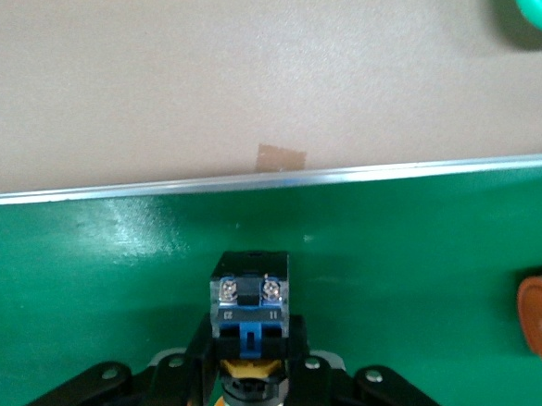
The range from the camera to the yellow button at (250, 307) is 0.130 m.
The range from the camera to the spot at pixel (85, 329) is 0.181 m.
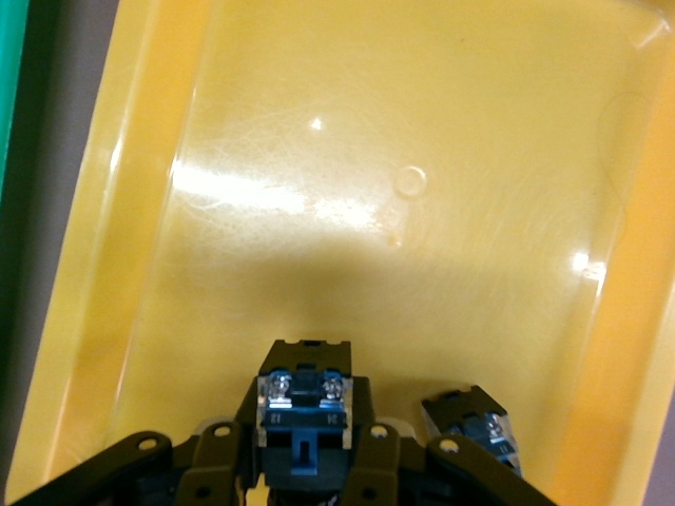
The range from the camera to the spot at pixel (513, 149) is 0.198 m.
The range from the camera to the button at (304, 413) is 0.116 m.
